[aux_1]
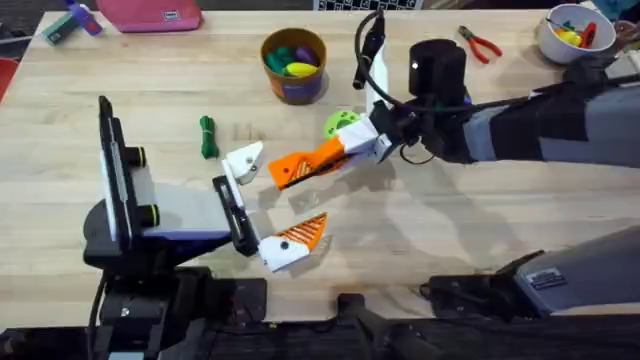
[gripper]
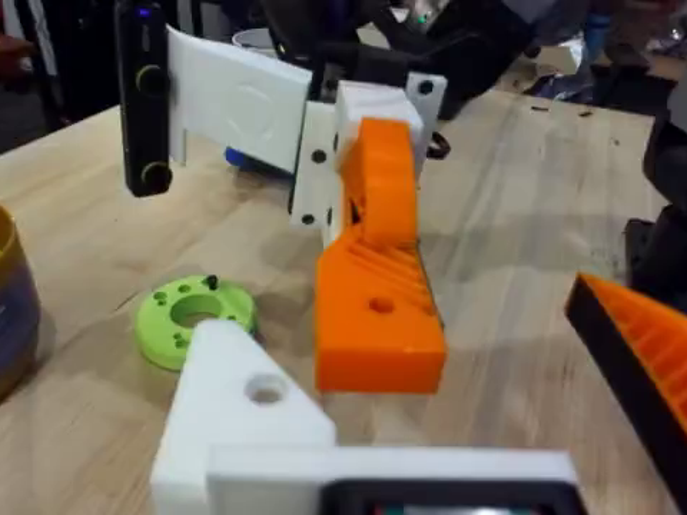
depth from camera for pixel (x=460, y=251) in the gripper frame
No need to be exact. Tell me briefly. 508 mm or so.
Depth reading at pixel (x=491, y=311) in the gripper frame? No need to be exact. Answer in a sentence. That's 437 mm.
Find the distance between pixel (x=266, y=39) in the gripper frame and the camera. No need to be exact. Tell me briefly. Around 890 mm.
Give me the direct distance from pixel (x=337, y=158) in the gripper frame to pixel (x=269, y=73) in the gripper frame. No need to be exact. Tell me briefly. Straight line: 80 mm.
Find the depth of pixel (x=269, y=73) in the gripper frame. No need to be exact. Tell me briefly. Estimated at 281 mm.
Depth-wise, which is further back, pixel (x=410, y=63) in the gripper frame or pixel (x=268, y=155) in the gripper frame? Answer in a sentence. I think pixel (x=268, y=155) in the gripper frame.
